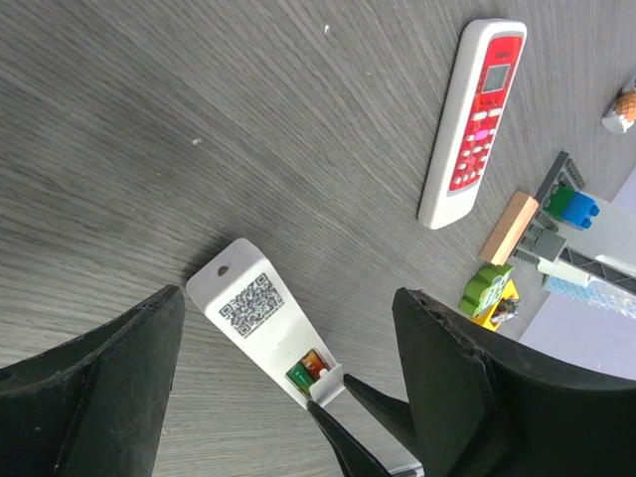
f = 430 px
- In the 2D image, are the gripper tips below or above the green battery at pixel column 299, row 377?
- The gripper tips appear above the green battery at pixel column 299, row 377 in the 2D image.
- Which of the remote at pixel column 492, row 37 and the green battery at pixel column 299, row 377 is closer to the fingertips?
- The green battery is nearer.
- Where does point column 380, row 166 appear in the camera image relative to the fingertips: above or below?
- Point column 380, row 166 appears above the fingertips in the camera image.
